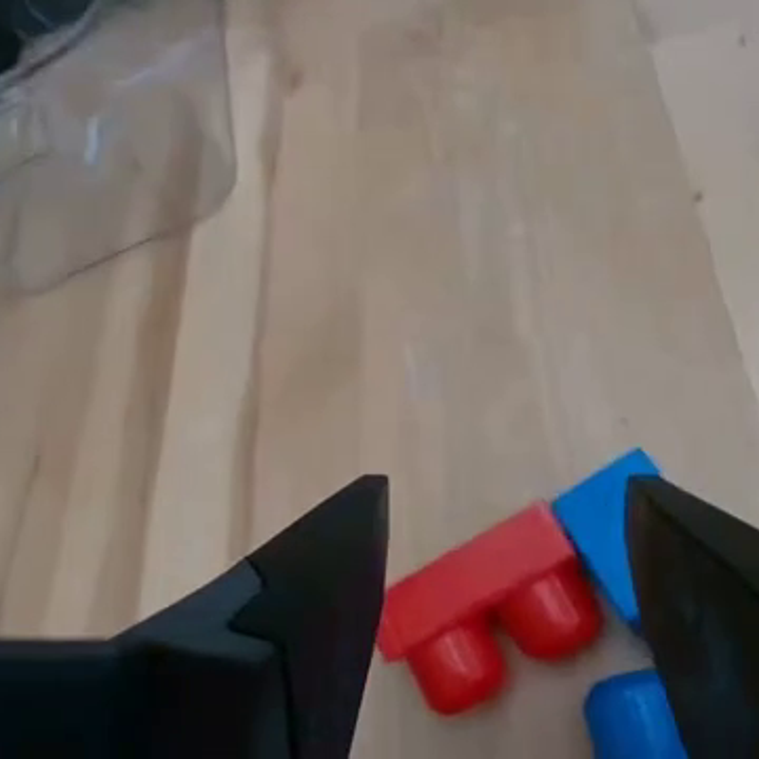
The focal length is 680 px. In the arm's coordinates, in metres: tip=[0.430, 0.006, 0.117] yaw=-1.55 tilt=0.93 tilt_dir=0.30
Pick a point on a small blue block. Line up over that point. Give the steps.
Small blue block: pixel (591, 507)
Where the gripper would land: (606, 615)
Error right in the image ≈ 0.001 m
Error up in the image ≈ 0.027 m
Image right, in the arm's axes = (cos(yaw), sin(yaw)) = (cos(-1.55), sin(-1.55)) = (0.021, -1.000)
Image up, in the arm's axes = (-sin(yaw), cos(yaw)) = (1.000, 0.021)
Move = error right · image right + error up · image up = 0.001 · (0.021, -1.000) + 0.027 · (1.000, 0.021) = (0.027, 0.000) m
New position = tip + move = (0.430, 0.006) + (0.027, 0.000) = (0.457, 0.006) m
Distance to move = √(0.027² + 0.000²) = 0.027 m
Lined up before moving (within 0.02 m)? 0.027 ≥ 0.02, so no
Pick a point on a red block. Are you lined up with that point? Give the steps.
Red block: pixel (507, 578)
Where the gripper would land: (606, 615)
Error right in the image ≈ -0.025 m
Error up in the image ≈ 0.010 m
Image right, in the arm's axes = (cos(yaw), sin(yaw)) = (cos(-1.55), sin(-1.55)) = (0.021, -1.000)
Image up, in the arm's axes = (-sin(yaw), cos(yaw)) = (1.000, 0.021)
Move = error right · image right + error up · image up = -0.025 · (0.021, -1.000) + 0.010 · (1.000, 0.021) = (0.009, 0.025) m
New position = tip + move = (0.430, 0.006) + (0.009, 0.025) = (0.439, 0.031) m
Distance to move = √(0.009² + 0.025²) = 0.027 m
Lined up (within 0.02 m)? 0.027 ≥ 0.02, so no
